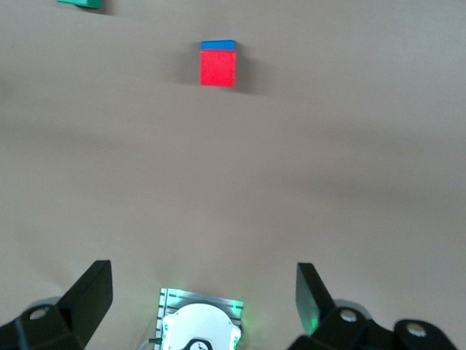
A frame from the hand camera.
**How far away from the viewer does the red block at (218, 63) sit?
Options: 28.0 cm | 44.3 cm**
44.3 cm

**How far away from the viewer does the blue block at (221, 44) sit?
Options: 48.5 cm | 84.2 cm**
48.5 cm

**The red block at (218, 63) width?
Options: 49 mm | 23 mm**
49 mm

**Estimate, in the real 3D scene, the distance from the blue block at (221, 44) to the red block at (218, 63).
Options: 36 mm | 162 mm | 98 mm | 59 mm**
59 mm

